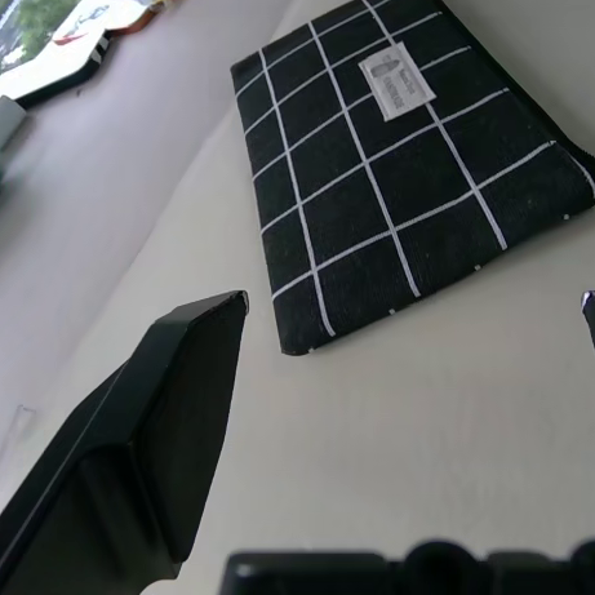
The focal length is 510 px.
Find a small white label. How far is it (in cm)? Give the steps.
Location: (402, 90)
Edges: (373, 92), (418, 69)
Size in pixels = sqrt((418 - 373)^2 + (92 - 69)^2) = 51 px
True size ≈ 2.3 cm
Depth = focal length * true size / size in pixels = 510 * 2.3 / 51 = 23.0 cm
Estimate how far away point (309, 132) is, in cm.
24.4
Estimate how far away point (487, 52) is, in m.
0.227
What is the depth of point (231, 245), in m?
0.226
